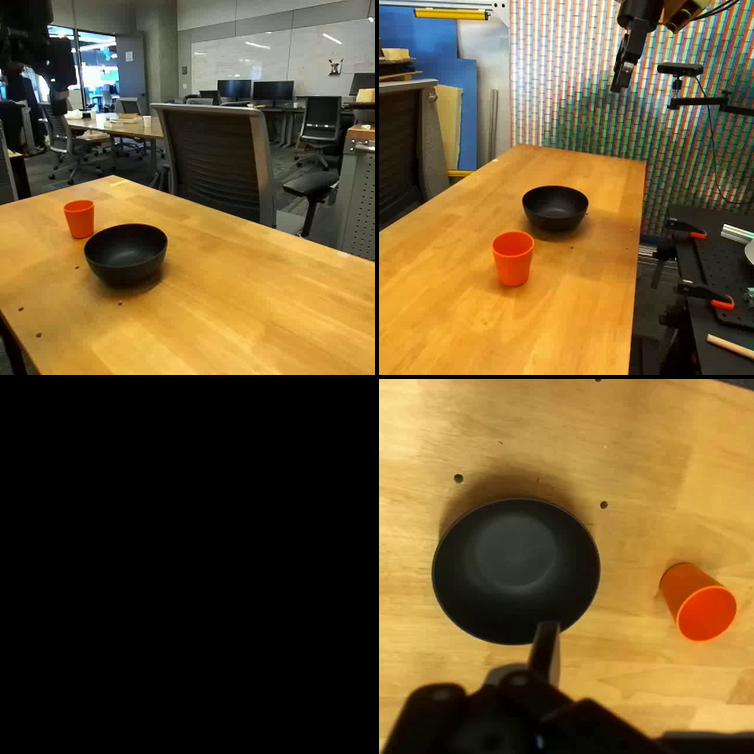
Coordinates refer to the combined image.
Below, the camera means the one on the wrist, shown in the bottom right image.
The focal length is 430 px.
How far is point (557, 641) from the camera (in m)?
0.145
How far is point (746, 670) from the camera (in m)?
0.686
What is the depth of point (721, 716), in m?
0.727
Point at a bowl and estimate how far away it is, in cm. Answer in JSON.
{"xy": [516, 561], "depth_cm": 50.8}
